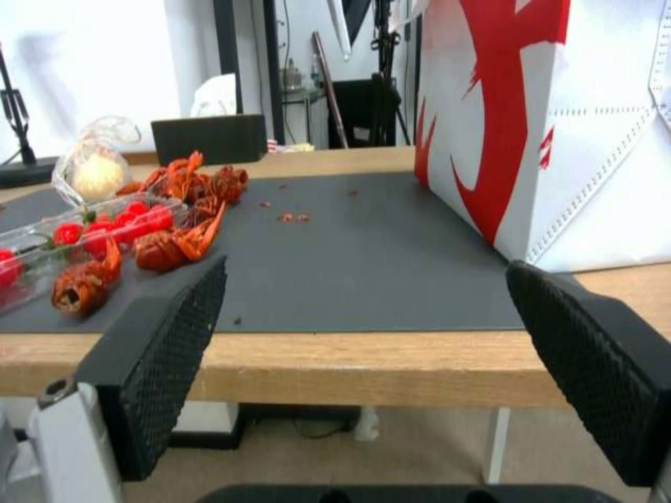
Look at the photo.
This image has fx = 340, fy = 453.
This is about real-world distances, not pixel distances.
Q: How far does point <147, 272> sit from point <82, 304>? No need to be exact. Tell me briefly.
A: Just about 3 in.
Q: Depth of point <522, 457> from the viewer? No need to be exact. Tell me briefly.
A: About 43 in from the camera.
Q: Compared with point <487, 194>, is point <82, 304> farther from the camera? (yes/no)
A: No.
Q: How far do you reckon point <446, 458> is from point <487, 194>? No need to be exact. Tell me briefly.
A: ~39 in
